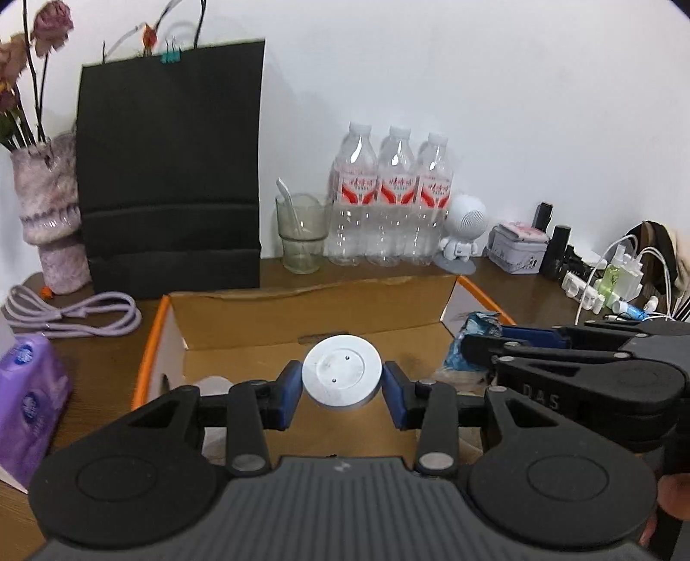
Measured from the camera, pixel [563, 85] is 44.9 cm away.
Measured from the camera, the single white round disc at [341, 376] is 14.6 cm away.
Measured from the camera, pixel [189, 224] is 36.5 cm away.
Measured from the camera, pixel [103, 452] is 5.1 cm away.
Measured from the camera, pixel [330, 289] is 33.2 cm away.
Measured from the camera, pixel [99, 299] is 34.2 cm away.
